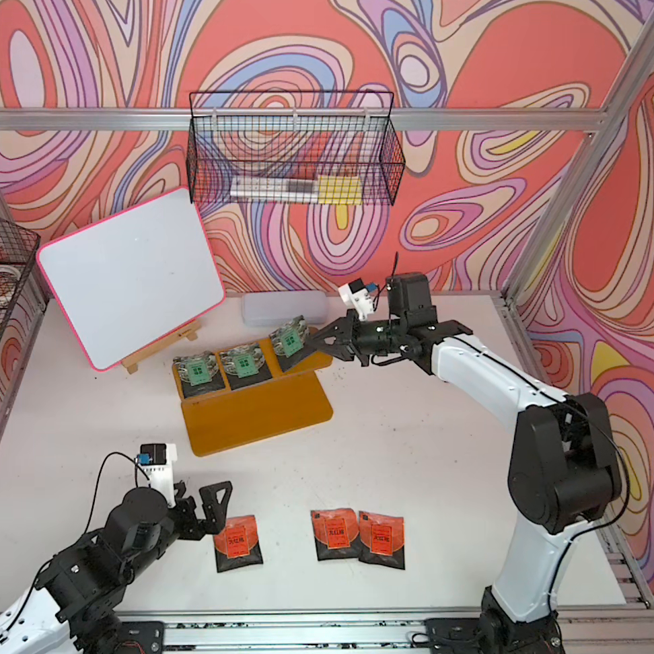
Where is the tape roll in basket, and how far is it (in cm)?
(11, 272), 89.2 cm
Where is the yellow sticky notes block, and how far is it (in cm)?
(348, 187), 92.9 cm
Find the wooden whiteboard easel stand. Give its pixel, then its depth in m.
(189, 332), 1.100 m
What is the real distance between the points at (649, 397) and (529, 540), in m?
0.451
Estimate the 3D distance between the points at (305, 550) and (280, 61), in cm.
84.8
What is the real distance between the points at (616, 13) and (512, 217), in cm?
39.6
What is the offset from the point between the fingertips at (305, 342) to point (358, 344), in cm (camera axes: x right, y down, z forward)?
8.0, 0.3, -7.0
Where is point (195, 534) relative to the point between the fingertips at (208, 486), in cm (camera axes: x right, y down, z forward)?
-0.9, 3.8, -10.1
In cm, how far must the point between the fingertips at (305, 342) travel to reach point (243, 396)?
14.8
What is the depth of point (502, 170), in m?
1.018
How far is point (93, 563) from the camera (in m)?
0.602
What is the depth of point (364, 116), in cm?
88.8
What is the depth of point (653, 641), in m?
0.769
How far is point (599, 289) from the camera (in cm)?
94.1
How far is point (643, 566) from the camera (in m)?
0.861
